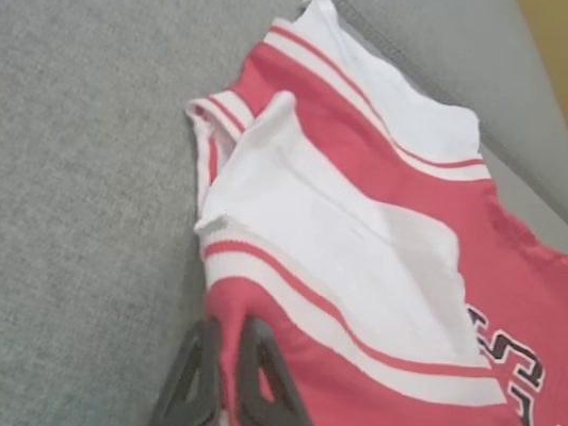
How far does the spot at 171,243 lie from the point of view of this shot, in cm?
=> From where the picture was taken, the spot at 171,243 is about 16 cm away.
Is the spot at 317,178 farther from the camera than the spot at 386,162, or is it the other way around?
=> Seen from the camera, of the spot at 317,178 and the spot at 386,162 the further one is the spot at 386,162.
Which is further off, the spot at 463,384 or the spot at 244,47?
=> Depth comparison of the spot at 463,384 and the spot at 244,47: the farther is the spot at 244,47.
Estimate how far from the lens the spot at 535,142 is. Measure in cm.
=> The camera sees the spot at 535,142 at a depth of 69 cm.
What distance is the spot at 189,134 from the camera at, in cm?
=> In camera coordinates, the spot at 189,134 has a depth of 19 cm.
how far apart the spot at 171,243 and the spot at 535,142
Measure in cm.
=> Between the spot at 171,243 and the spot at 535,142, the distance is 64 cm.
